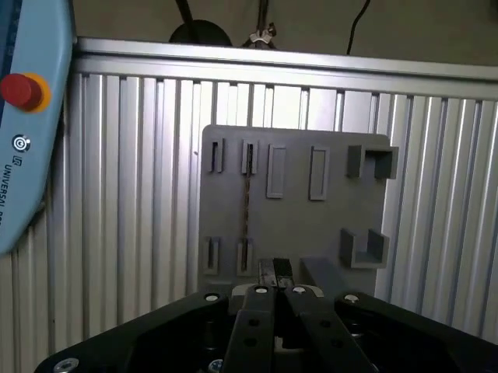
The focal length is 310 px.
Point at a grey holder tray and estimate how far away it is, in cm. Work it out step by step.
Location: (317, 192)
Edges: (200, 205), (382, 214)
Apparent size = √((382 − 200)² + (214 − 205)²) = 182 px
True size ≈ 20.6 cm
Distance from the camera = focal length × true size / apparent size = 310 × 20.6 / 182 = 35.1 cm
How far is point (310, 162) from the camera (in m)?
0.335
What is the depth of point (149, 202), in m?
0.344
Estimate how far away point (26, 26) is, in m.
0.281
